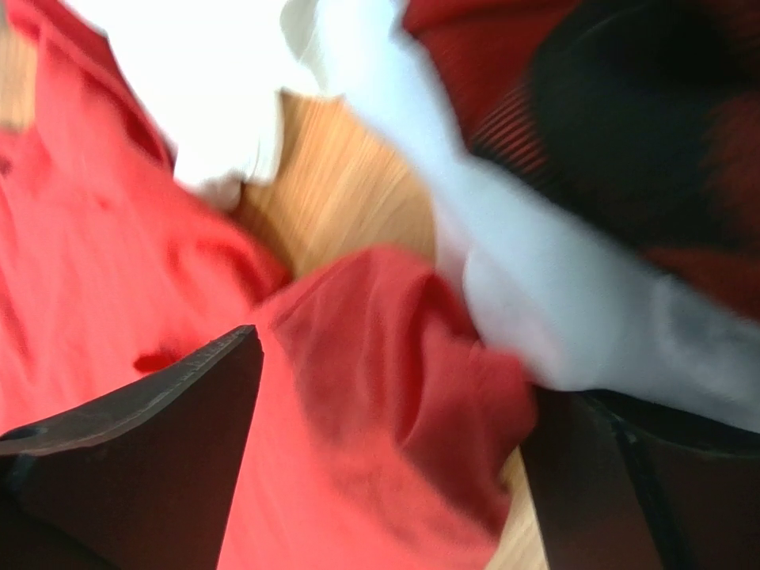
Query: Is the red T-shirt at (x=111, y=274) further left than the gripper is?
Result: Yes.
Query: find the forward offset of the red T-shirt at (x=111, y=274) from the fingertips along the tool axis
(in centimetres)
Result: 9.7
